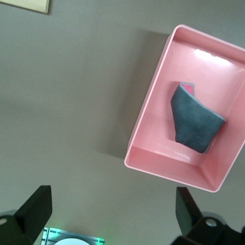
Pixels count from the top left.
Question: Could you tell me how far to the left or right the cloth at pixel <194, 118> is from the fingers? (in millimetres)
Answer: It comes to 178 mm right.

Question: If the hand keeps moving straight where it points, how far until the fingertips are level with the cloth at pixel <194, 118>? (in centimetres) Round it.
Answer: 38 cm along the approach axis.

